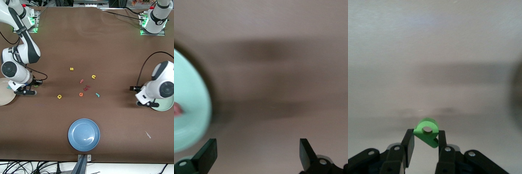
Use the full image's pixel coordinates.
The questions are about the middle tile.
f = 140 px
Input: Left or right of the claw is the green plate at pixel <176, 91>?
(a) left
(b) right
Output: (a) left
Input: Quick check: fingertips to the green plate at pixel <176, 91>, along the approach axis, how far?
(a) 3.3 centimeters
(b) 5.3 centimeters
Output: (b) 5.3 centimeters
